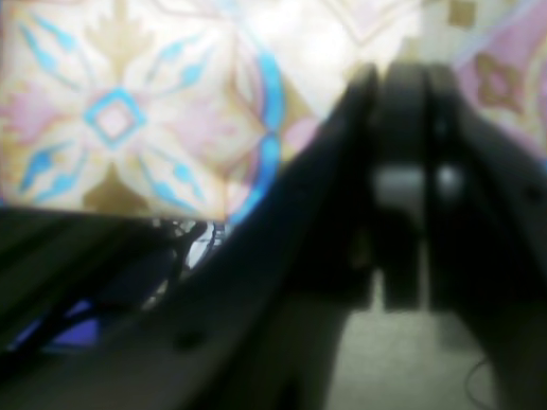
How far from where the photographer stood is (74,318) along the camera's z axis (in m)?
0.37

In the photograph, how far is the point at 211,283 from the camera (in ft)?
0.23

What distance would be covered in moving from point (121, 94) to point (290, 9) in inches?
1.99

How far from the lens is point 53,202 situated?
176mm

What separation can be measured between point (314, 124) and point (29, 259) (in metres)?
0.21

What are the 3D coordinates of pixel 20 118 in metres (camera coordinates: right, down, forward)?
(-0.064, -0.024, 0.171)

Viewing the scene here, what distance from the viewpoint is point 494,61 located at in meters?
0.15

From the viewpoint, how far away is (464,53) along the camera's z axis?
150 mm

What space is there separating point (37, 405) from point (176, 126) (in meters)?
0.12

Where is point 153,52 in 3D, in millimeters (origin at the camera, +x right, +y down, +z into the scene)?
(-31, -41, 162)

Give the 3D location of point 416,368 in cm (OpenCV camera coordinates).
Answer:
(23.4, 26.6, 95.4)

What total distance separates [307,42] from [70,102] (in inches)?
2.53

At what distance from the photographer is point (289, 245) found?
0.07 m

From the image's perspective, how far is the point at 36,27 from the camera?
0.16 metres

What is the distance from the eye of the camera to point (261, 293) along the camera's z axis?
0.07 m

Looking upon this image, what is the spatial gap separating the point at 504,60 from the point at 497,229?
92 mm

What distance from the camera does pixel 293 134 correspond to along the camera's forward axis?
0.531 feet
